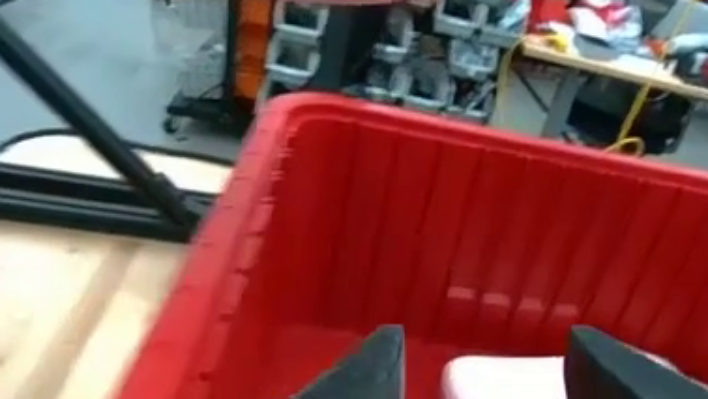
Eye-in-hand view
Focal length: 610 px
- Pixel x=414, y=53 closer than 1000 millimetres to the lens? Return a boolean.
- False
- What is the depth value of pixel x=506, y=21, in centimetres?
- The depth is 203.7 centimetres.
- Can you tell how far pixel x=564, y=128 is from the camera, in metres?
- I'd say 2.628 metres.
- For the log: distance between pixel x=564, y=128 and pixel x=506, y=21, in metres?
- approx 0.777 metres
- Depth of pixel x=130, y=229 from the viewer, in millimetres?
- Somewhere near 601 millimetres.
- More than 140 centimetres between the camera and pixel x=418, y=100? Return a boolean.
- True
